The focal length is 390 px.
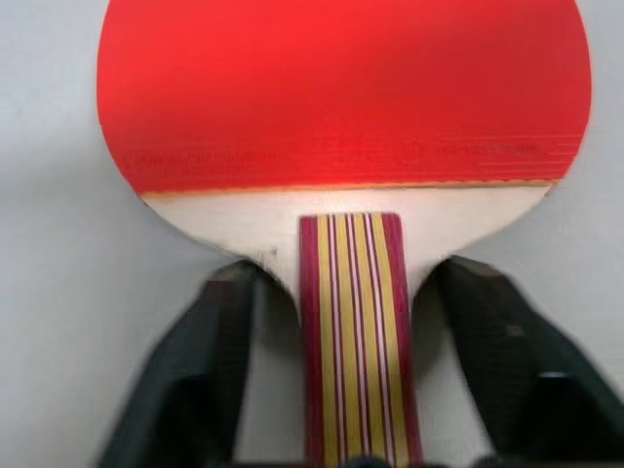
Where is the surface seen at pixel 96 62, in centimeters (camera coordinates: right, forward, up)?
(-7.1, 12.8, 5.8)

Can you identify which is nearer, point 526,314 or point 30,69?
point 526,314

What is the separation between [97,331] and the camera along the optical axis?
0.331ft

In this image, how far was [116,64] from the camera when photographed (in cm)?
11.0

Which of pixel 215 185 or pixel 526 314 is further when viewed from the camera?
pixel 215 185

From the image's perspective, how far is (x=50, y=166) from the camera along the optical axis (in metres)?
0.117

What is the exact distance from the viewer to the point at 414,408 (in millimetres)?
79

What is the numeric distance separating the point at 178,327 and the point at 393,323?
0.045 metres

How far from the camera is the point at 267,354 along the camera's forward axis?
9.7cm

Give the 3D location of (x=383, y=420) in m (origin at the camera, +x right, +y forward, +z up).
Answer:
(0.015, 0.077, -0.038)

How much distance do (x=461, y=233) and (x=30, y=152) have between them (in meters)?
0.130

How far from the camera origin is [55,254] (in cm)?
10.8

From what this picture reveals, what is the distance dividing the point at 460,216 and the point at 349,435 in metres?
0.060

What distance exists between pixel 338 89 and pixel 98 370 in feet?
0.324

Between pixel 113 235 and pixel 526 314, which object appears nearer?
pixel 526 314

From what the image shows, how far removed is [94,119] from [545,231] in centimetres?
14.0

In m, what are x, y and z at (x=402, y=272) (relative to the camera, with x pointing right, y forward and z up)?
(0.022, 0.090, -0.009)

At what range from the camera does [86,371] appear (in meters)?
0.098

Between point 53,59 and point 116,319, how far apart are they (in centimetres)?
9.4

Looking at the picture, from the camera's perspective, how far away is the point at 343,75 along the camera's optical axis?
108 millimetres

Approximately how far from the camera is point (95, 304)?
0.339ft
